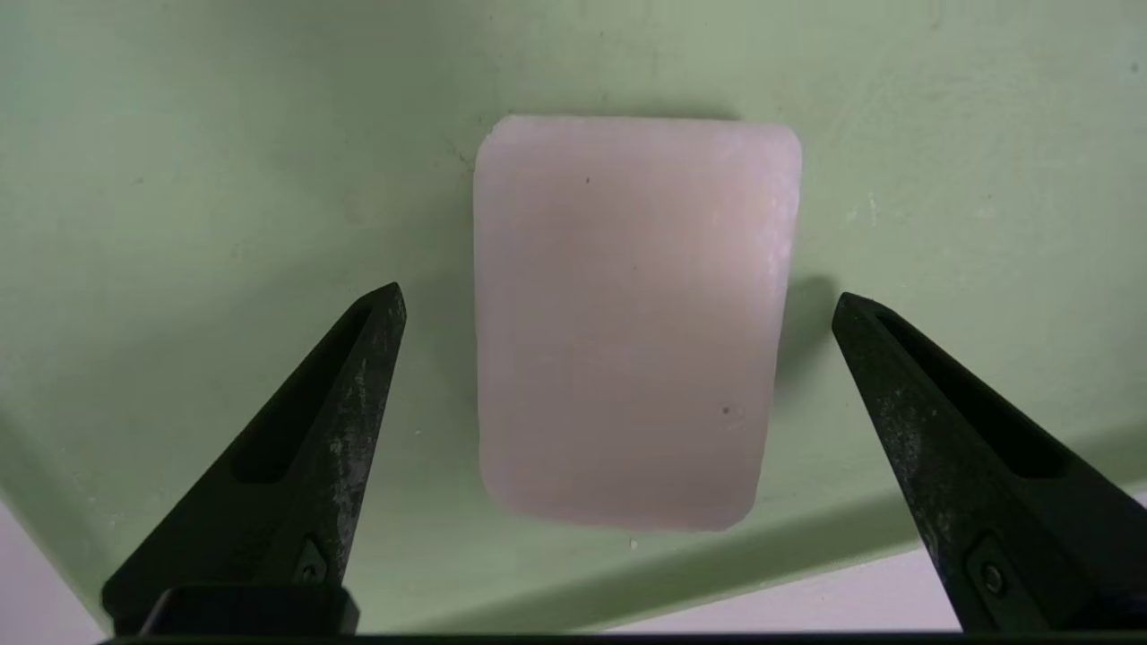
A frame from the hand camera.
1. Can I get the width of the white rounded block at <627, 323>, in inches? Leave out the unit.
2.2
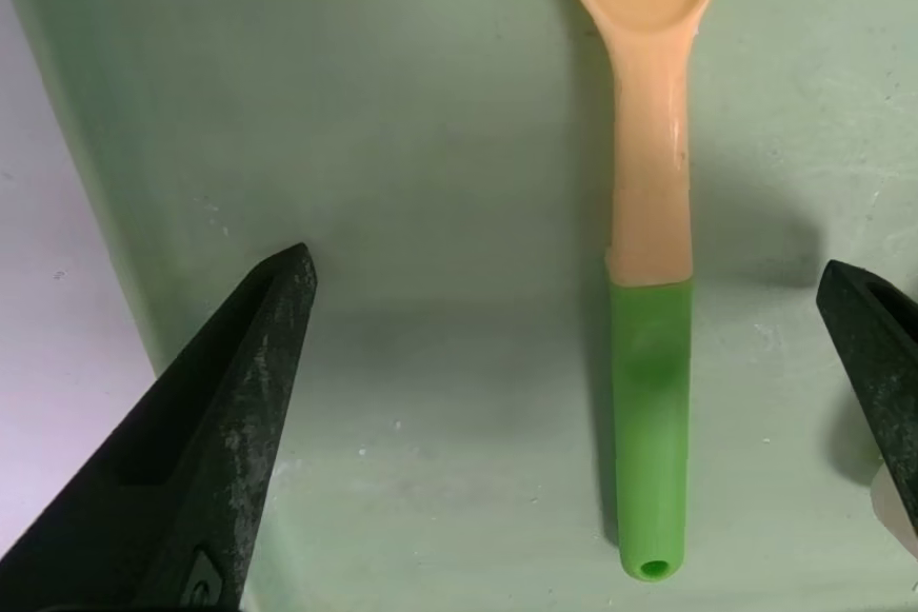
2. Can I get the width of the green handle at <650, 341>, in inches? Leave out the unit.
0.5
